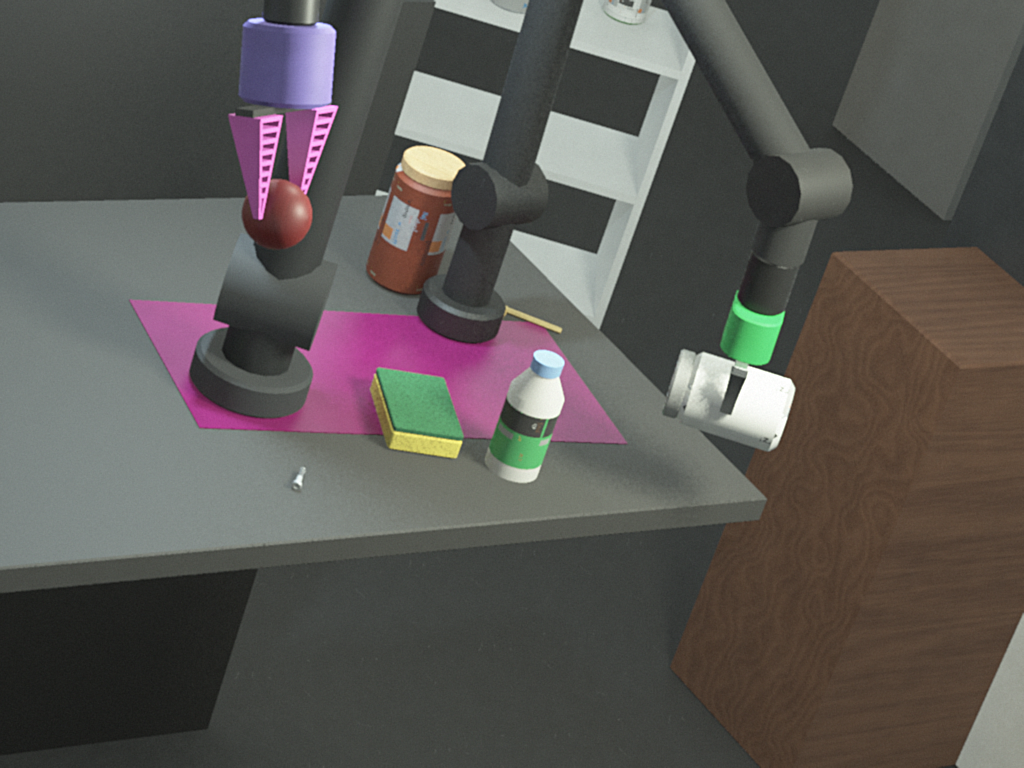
Q: What length does the bottle at (527, 420) have in m?
A: 0.13
Q: Does the bottle at (527, 420) stretch wider than 0.02m?
A: Yes.
Q: How far is the sponge at (416, 413) located from the jar at (707, 396) in m?
A: 0.28
